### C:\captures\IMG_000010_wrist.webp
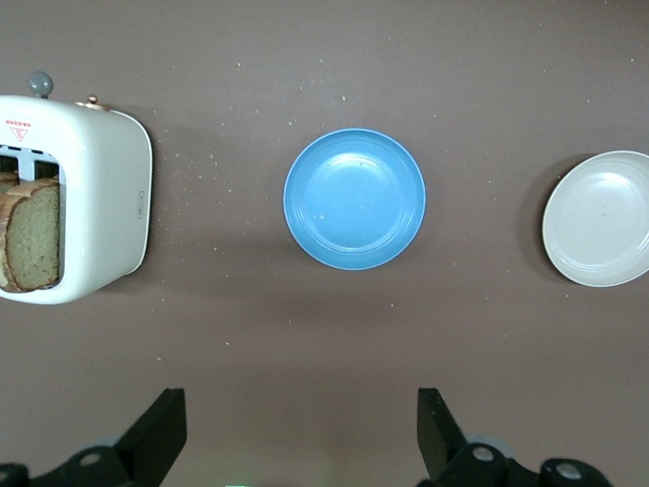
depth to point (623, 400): 65.3 cm
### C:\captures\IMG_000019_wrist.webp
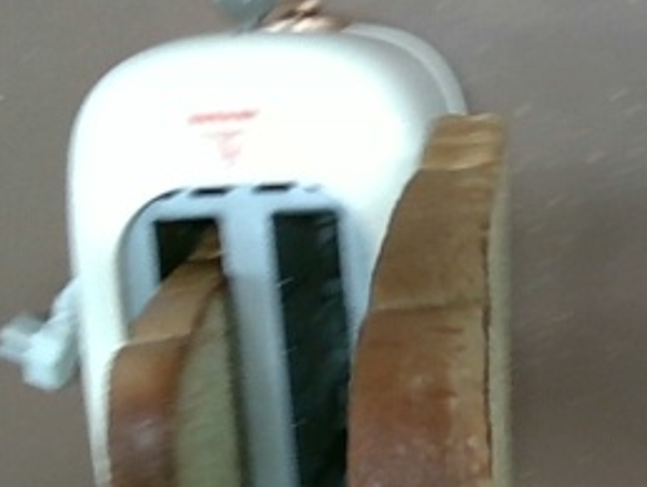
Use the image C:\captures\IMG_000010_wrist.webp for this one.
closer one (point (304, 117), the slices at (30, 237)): the slices at (30, 237)
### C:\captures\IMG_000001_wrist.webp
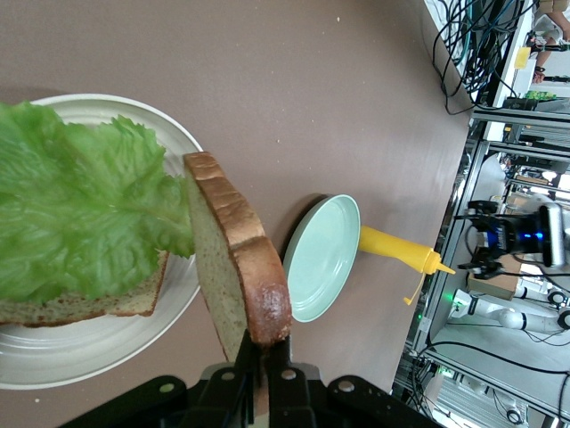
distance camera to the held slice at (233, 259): 13.3 cm
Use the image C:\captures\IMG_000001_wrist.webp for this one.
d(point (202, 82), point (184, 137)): 6.1 cm
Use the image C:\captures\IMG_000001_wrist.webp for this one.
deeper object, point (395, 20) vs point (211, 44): point (395, 20)
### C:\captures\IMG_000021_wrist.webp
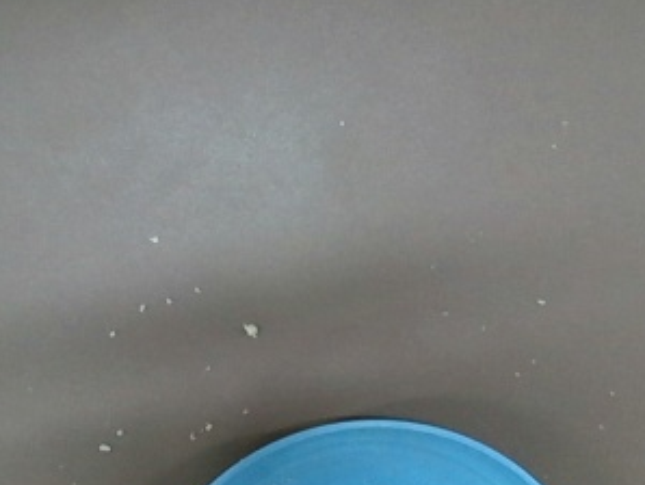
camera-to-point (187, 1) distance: 36.1 cm
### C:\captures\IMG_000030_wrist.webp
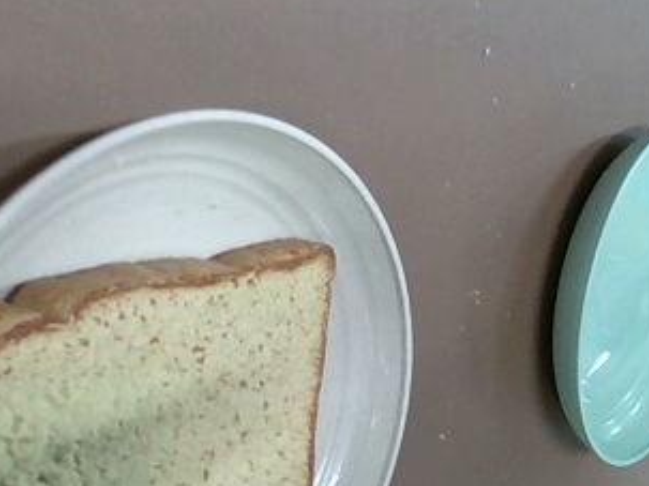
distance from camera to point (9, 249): 20.4 cm
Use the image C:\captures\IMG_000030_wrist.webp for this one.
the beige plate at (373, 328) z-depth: 31.1 cm
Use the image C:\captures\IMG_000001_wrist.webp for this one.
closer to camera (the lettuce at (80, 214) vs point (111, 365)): the lettuce at (80, 214)
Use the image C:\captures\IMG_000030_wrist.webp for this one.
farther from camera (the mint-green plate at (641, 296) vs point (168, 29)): the mint-green plate at (641, 296)
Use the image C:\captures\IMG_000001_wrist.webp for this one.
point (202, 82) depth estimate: 29.2 cm
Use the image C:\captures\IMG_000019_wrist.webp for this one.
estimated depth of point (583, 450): 50.0 cm
